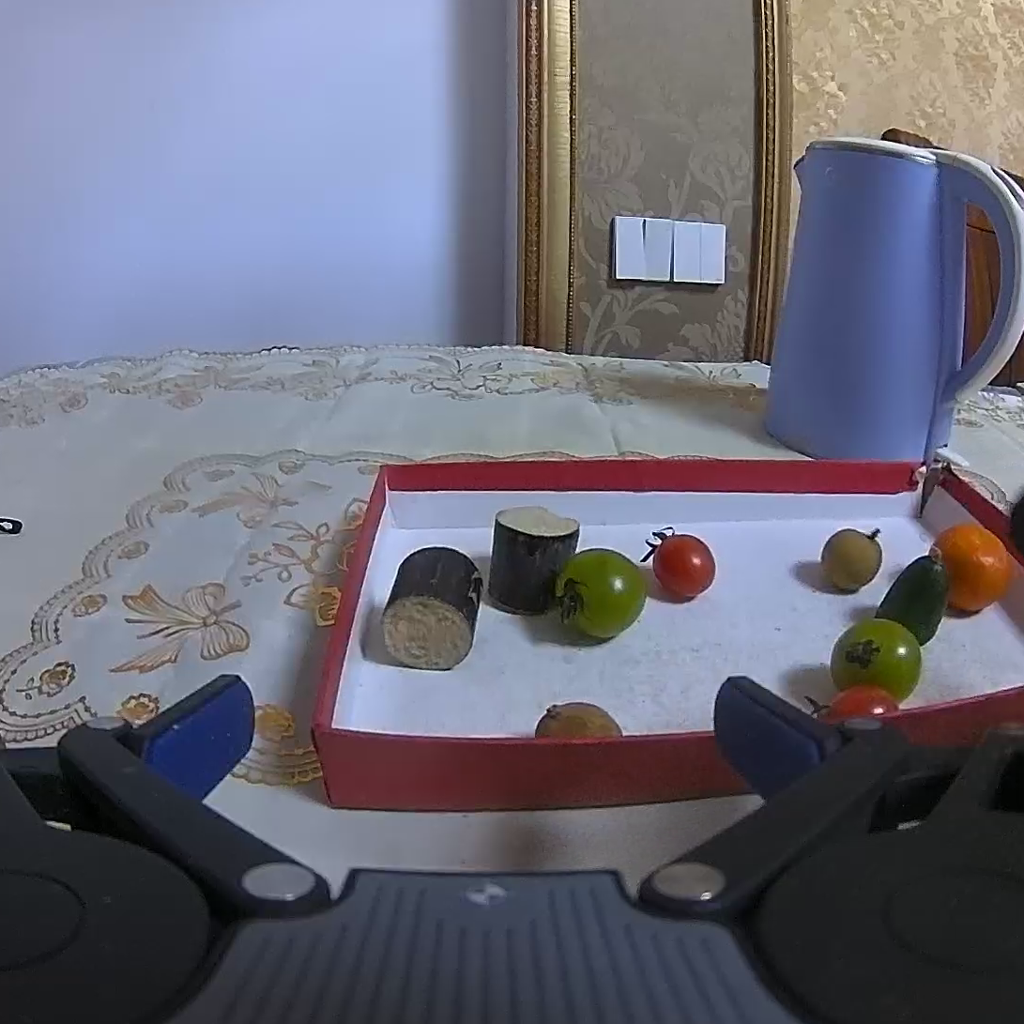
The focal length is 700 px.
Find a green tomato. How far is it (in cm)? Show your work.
Position in the image: (602, 591)
Endpoints: (578, 633), (621, 553)
Size in the image = √((621 - 578)² + (633 - 553)²) = 91 px
Real size ≈ 3.5 cm
Depth = focal length · real size / size in the image = 700 · 3.5 / 91 = 26.9 cm
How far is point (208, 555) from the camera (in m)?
0.33
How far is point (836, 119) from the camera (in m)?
0.91
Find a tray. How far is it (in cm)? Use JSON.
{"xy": [506, 770], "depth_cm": 18.4}
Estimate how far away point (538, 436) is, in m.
0.49
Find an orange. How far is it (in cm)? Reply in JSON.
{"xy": [972, 566], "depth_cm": 26.6}
